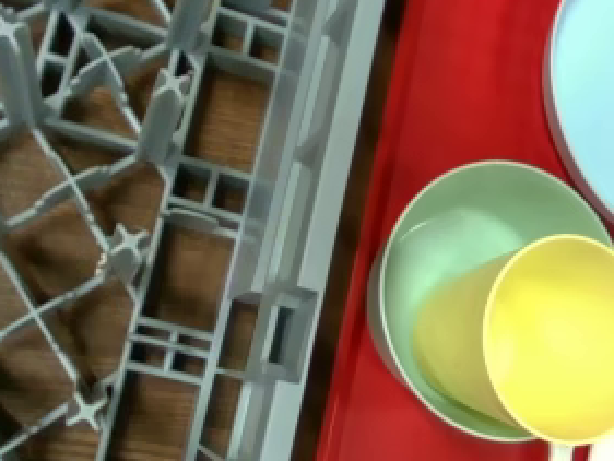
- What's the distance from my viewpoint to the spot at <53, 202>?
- about 28.2 cm
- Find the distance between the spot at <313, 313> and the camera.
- about 22.7 cm
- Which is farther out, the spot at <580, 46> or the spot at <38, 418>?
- the spot at <580, 46>
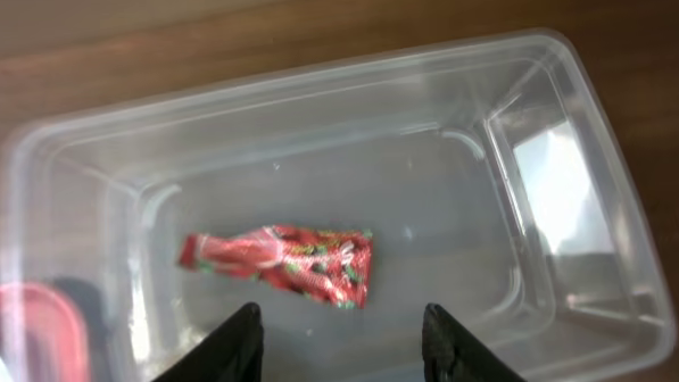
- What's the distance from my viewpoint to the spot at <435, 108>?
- about 29.1 cm
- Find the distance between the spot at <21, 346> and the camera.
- about 25.8 cm
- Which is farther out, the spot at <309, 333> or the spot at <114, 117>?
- the spot at <309, 333>
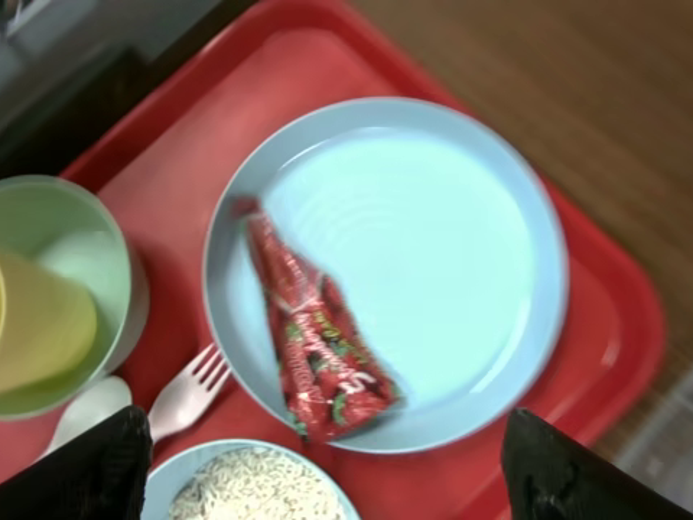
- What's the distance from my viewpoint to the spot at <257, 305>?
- about 25.9 cm
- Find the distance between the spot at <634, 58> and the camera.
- about 27.9 cm
